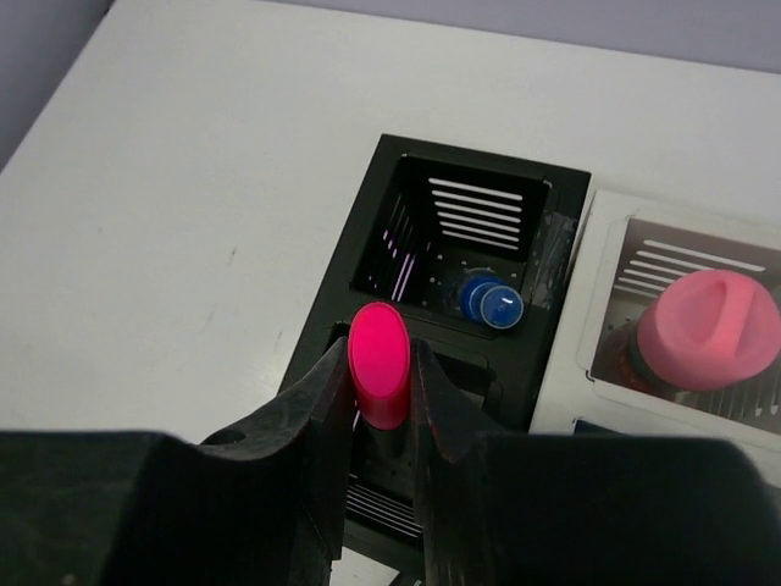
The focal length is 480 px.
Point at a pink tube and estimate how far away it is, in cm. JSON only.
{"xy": [708, 331], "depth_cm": 16.5}
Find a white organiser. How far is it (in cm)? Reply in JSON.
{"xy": [587, 331], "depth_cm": 19.8}
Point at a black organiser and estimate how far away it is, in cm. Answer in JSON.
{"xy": [365, 244], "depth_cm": 23.3}
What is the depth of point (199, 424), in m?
0.354
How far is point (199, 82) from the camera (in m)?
0.475
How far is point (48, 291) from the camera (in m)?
0.422
